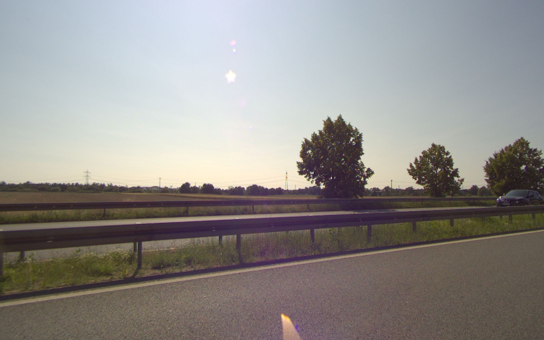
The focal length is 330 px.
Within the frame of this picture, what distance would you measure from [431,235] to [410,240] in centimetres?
117

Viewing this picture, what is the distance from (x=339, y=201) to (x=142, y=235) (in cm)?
1943

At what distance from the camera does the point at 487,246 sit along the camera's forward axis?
7.83 m

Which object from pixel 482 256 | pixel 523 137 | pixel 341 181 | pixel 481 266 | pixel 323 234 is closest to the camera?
pixel 481 266

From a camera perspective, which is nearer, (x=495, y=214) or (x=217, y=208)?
(x=495, y=214)

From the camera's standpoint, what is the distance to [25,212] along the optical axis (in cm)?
1381

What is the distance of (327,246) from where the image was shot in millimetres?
7406

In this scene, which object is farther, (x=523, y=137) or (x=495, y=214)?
(x=523, y=137)

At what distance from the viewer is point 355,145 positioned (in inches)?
1058

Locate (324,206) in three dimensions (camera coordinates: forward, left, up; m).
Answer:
(21.72, -3.51, -2.35)

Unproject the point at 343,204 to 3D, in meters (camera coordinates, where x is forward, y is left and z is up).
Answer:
(22.88, -4.99, -2.33)

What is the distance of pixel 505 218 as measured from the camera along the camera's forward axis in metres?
12.6

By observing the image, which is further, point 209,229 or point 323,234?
point 323,234

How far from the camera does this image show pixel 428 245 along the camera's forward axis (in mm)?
7760

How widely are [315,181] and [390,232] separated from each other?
1864 cm

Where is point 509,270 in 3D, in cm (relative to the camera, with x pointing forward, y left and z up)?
(576, -414, -168)

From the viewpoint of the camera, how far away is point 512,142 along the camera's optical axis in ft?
145

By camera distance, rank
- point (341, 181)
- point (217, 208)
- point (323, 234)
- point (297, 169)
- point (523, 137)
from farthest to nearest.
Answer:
point (523, 137) → point (297, 169) → point (341, 181) → point (217, 208) → point (323, 234)

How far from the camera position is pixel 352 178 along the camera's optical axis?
2610cm

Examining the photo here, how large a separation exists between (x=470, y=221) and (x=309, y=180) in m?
18.0

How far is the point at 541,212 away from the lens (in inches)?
611

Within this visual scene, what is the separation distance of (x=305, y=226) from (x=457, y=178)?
34.2 metres

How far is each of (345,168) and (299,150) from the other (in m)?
4.49
